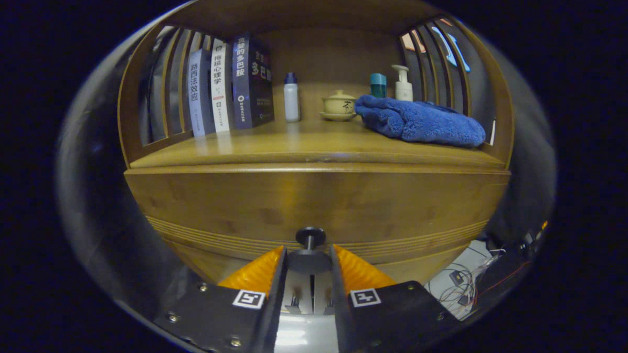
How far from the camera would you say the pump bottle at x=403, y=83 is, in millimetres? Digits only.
311

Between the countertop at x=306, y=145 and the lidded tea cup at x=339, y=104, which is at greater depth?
lidded tea cup

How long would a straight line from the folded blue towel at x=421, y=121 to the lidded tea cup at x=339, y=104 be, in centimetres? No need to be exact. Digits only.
21

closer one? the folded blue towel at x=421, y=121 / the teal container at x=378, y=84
folded blue towel

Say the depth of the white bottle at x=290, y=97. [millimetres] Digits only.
333

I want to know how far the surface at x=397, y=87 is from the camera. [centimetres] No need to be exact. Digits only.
33

